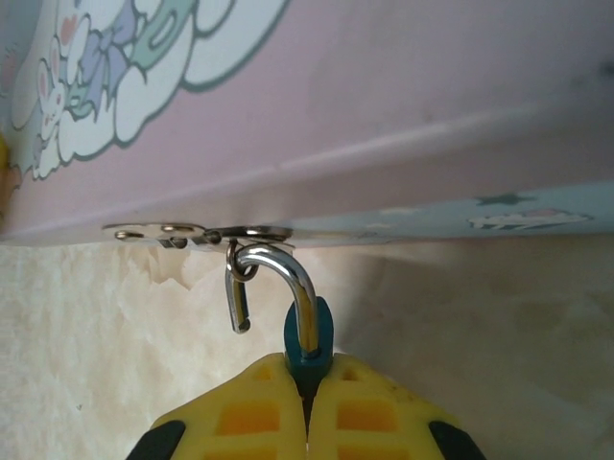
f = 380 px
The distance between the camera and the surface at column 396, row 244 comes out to 10.3cm.
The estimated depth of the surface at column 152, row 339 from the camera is 18.2cm.
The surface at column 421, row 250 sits 9.9cm from the camera.
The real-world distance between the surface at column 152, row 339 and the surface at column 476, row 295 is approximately 15.3cm.
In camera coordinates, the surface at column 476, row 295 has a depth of 8.9cm.
